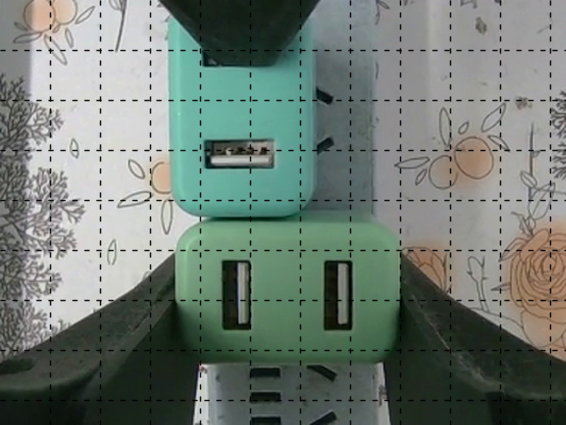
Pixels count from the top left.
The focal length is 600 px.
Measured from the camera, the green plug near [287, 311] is 0.105m away.
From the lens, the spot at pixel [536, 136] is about 0.173m away.
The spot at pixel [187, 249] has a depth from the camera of 0.105m.
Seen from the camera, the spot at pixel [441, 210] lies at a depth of 0.176m.
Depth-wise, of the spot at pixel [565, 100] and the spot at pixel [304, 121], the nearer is the spot at pixel [304, 121].
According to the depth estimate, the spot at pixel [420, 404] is 0.096m from the camera.
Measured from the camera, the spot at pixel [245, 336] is 0.106m away.
